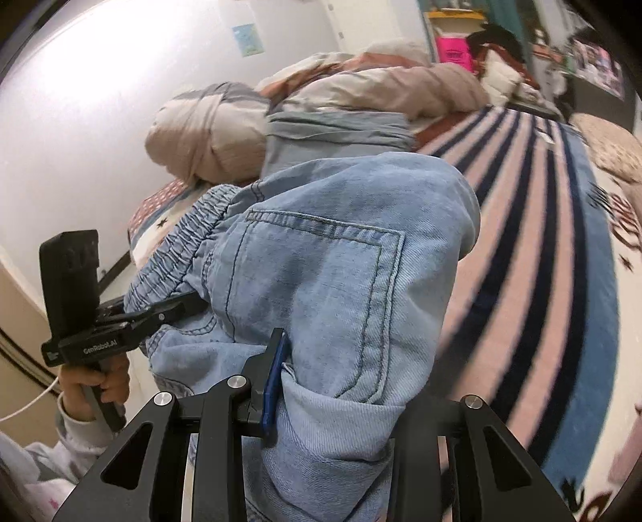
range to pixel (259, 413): 67 mm
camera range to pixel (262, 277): 120 mm
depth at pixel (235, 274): 131 mm
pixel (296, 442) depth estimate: 67 mm
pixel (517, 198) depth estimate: 311 mm
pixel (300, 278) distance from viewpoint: 108 mm
